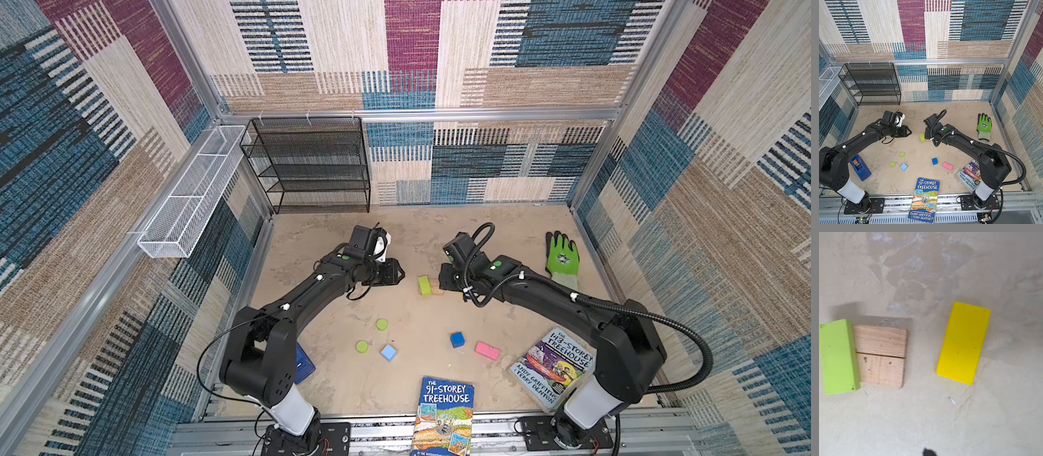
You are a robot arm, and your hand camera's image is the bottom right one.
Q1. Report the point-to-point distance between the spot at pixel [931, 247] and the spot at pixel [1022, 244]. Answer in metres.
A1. 0.077 metres

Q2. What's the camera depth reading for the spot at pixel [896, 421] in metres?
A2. 0.220 metres

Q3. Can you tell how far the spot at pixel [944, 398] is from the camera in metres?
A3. 0.222 metres

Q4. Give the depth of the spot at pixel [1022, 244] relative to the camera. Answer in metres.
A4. 0.229 metres

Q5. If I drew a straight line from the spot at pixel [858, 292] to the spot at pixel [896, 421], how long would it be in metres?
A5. 0.124 metres

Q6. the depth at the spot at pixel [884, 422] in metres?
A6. 0.220 metres

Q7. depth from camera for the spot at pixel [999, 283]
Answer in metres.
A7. 0.227 metres

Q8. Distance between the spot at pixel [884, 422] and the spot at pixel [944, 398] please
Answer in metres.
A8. 0.059 metres

